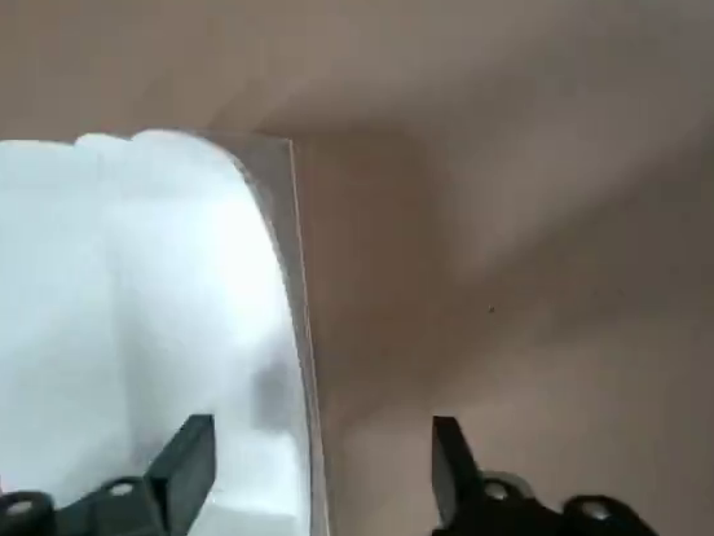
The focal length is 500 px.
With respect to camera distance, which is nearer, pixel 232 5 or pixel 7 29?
pixel 232 5

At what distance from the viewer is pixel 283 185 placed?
0.774 ft

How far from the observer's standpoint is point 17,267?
0.495ft

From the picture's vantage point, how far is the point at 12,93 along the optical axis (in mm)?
285

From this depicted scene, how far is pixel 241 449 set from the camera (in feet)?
0.555

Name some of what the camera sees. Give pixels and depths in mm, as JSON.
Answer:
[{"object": "white box", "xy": [131, 304], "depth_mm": 161}]

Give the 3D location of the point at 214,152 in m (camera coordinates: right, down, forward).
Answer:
(-0.040, -0.032, 0.139)

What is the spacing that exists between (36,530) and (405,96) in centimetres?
19.6

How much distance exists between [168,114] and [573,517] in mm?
248

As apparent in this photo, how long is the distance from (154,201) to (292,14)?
0.128 metres

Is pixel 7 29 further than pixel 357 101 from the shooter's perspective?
Yes

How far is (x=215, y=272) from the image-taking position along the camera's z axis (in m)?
0.153

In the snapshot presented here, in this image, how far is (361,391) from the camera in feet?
0.840

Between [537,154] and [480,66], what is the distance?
44 millimetres

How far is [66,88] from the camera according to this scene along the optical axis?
27.3 centimetres

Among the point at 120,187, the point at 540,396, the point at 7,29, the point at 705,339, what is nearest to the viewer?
the point at 120,187

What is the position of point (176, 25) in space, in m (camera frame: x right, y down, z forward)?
(-0.089, -0.120, 0.246)

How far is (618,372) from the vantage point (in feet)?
0.711
